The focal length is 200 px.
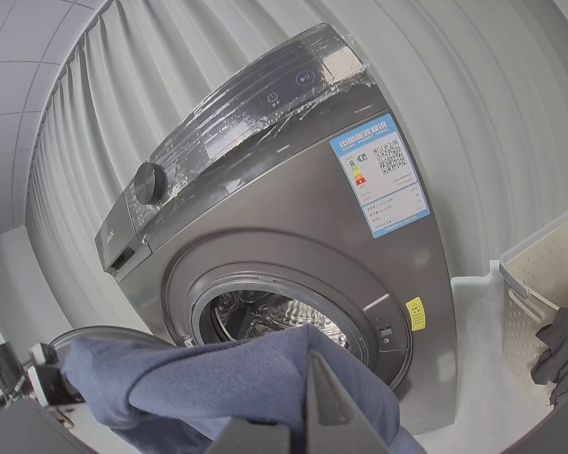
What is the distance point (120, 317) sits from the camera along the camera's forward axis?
1.207 metres

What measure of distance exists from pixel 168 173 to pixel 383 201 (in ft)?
0.860

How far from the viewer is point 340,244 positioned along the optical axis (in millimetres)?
210

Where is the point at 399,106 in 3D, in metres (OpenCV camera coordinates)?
(0.441, -0.481, 0.634)

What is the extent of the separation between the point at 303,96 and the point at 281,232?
0.476 feet

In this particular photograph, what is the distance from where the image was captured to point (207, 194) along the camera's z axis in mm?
233

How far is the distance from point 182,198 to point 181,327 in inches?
11.05

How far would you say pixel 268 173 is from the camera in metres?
0.208

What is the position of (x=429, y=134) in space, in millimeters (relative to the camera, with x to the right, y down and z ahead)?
(545, -367, 602)

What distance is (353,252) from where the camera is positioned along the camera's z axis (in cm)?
20.9

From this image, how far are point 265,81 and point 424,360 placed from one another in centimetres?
42.7

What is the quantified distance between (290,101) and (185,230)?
0.208m

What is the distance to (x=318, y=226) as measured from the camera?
0.211 m

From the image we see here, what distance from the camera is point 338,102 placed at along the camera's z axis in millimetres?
171

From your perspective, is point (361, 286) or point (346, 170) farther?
point (361, 286)

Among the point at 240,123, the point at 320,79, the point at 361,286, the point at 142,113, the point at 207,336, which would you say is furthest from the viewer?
the point at 142,113

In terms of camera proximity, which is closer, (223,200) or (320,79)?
(320,79)

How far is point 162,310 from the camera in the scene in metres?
0.341

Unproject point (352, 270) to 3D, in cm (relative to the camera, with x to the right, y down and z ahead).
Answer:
(8.0, 5.0, 21.8)

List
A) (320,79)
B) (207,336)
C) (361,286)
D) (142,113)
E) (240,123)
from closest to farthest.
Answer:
(320,79) → (240,123) → (361,286) → (207,336) → (142,113)

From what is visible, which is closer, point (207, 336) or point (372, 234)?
point (372, 234)

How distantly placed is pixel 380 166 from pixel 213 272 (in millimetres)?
260

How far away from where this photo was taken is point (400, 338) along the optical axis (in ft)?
0.726
